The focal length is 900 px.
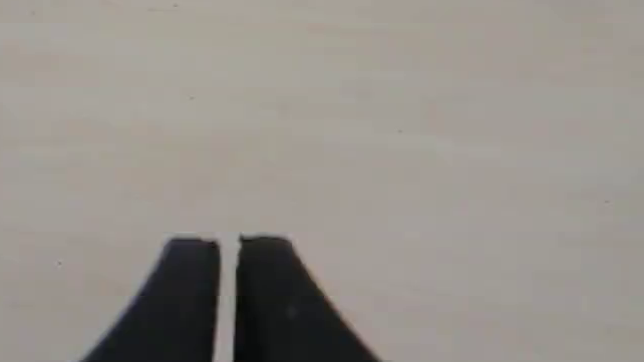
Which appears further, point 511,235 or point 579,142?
point 579,142

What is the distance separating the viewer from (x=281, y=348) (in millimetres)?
88

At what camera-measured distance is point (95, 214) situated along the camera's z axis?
37.3 centimetres

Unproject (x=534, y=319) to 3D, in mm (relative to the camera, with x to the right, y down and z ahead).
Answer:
(83, 54, 375)

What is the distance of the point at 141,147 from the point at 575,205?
20.4 cm

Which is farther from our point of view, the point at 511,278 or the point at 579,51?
the point at 579,51

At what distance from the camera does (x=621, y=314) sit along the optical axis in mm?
388

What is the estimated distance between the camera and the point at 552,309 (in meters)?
0.382

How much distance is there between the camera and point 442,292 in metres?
0.377

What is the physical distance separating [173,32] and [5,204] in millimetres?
171

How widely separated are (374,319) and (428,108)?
0.159 m

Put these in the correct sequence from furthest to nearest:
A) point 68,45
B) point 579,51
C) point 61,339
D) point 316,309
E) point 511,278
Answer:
point 579,51
point 68,45
point 511,278
point 61,339
point 316,309

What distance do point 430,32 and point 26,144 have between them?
0.859ft

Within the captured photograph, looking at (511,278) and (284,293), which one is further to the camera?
(511,278)

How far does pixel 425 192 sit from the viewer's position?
427 millimetres

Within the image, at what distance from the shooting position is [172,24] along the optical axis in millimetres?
507

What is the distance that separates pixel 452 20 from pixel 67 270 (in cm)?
31.8

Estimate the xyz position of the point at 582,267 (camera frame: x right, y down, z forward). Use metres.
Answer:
(0.110, 0.036, 0.406)

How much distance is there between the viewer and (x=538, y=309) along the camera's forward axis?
1.248ft

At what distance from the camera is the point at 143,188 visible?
391 millimetres

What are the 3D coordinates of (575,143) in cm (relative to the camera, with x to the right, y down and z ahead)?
(12.9, -2.0, 48.1)

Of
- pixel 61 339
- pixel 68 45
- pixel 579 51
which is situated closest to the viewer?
pixel 61 339

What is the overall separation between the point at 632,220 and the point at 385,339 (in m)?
0.154
